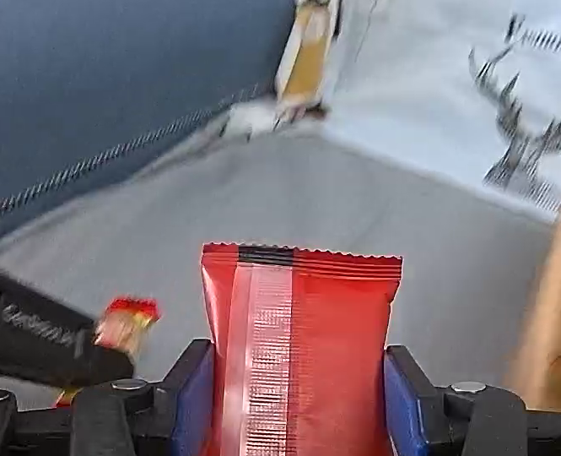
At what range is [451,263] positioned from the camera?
0.449 m

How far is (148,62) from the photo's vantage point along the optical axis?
477 mm

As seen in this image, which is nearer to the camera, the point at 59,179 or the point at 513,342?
the point at 513,342

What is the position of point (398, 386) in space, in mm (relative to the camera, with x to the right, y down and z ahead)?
(22, 30, 115)

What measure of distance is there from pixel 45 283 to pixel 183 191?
6.36 inches

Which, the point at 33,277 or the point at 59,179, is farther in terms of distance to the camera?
the point at 59,179

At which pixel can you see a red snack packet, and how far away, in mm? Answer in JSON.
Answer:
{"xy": [299, 371], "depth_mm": 133}

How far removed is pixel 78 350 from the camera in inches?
6.71

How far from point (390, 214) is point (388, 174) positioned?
71 mm

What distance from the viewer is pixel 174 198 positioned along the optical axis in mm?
494

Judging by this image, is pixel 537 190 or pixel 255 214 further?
pixel 537 190

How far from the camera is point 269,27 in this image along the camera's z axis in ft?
2.004

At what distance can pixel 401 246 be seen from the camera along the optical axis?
1.515 ft

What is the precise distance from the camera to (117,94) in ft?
1.502

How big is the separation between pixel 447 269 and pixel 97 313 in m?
0.242

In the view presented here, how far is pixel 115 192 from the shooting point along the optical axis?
0.477 metres

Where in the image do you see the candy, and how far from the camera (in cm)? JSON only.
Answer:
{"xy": [130, 320], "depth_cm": 27.6}

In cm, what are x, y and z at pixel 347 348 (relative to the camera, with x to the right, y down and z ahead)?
(1.4, 2.6, 13.6)

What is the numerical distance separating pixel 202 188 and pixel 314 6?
24.8cm
